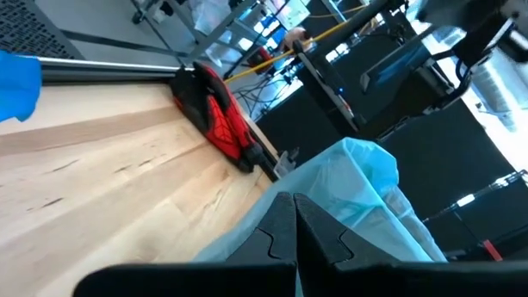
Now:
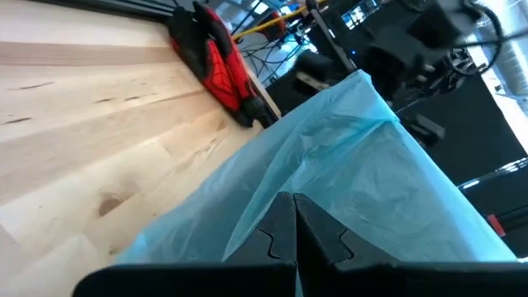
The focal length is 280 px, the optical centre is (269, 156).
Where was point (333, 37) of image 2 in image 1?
[321, 77]
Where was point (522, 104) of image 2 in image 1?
[503, 119]
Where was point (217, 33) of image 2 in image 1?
[216, 88]
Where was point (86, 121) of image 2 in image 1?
[108, 192]
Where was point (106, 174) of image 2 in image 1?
[129, 241]
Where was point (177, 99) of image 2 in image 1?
[183, 156]
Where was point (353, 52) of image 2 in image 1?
[341, 90]
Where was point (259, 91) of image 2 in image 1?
[257, 136]
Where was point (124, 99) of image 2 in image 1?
[138, 165]
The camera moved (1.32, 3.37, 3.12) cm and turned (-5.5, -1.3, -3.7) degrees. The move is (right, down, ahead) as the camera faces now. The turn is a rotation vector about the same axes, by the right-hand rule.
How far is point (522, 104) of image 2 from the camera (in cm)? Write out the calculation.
Match in image 1: (503, 119)
Lens distortion: small
Corrected for the turn = (503, 119) rotated by (5.5, 1.3, 3.7) degrees = (521, 106)
Parallax in y = 106 - 104 = 2 px, too small to triangulate
Depth ~ 355.6 cm
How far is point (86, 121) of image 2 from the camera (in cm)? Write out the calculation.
Match in image 1: (108, 192)
Lens distortion: small
Corrected for the turn = (108, 192) rotated by (5.5, 1.3, 3.7) degrees = (116, 155)
Parallax in y = 155 - 121 = 34 px
Pixels from centre = 155 - 156 = -1 px
Depth = (focal length * move down - pixels from centre * move ahead) / parallax = (280 * 3.37 - (-1) * 3.12) / 34 = (943.6 - (-3.12)) / 34 = 946.72 / 34 = 27.8 cm
